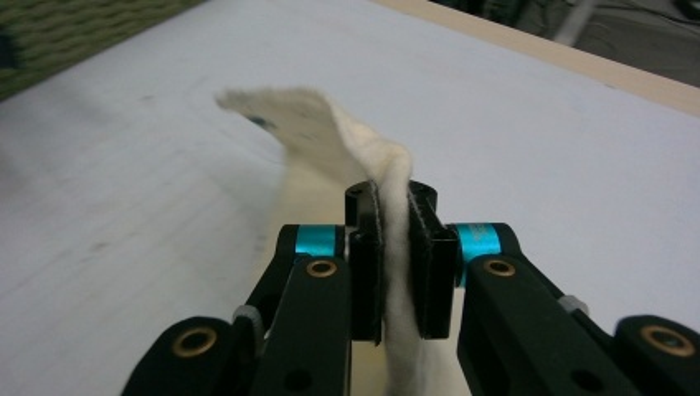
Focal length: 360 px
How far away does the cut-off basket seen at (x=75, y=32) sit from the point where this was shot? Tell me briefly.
The cut-off basket seen at (x=75, y=32) sits 0.325m from the camera.

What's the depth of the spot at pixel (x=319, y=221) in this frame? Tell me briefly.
From the lens, the spot at pixel (x=319, y=221) is about 0.221m away.

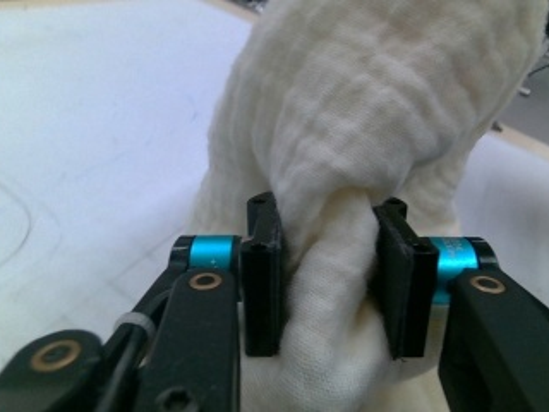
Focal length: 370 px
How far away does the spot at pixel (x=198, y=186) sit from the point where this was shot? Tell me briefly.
The spot at pixel (x=198, y=186) sits 0.202m from the camera.

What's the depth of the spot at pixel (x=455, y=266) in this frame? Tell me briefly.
From the lens, the spot at pixel (x=455, y=266) is about 0.077m away.

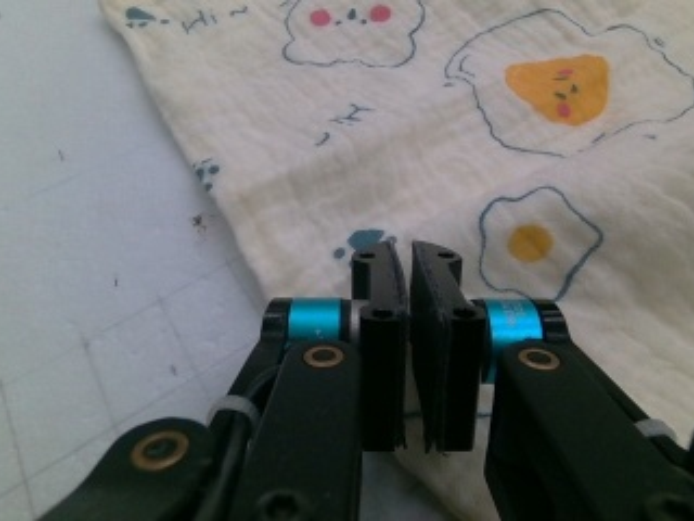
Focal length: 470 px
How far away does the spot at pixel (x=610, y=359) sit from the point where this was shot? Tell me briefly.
The spot at pixel (x=610, y=359) sits 0.094m from the camera.

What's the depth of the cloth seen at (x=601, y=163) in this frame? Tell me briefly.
From the lens, the cloth seen at (x=601, y=163) is about 0.126m away.

